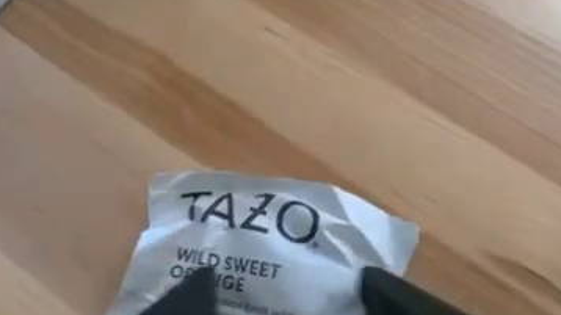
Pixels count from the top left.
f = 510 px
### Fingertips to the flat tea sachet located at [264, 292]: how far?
0.016m

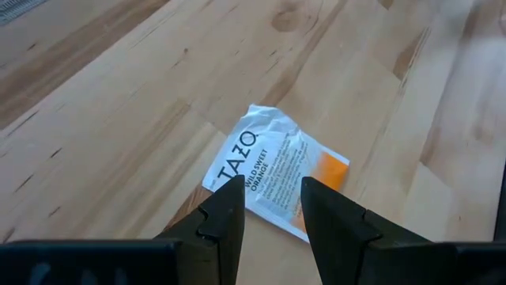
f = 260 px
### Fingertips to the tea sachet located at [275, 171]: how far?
0.049m

